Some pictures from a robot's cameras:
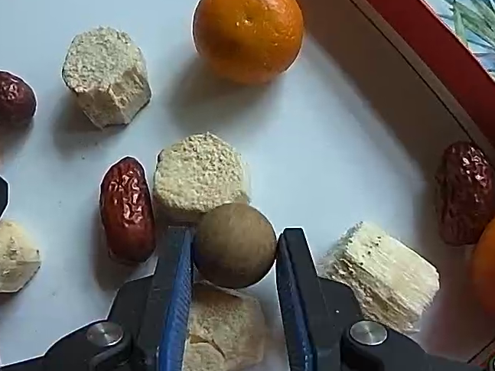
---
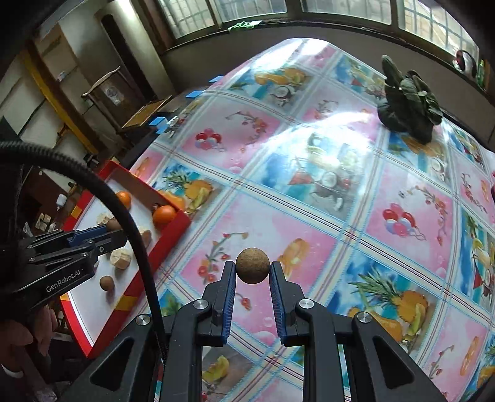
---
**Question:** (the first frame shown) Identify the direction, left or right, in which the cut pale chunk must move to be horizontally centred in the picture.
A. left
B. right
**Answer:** B

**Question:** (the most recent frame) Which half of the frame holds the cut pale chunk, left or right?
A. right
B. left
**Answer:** B

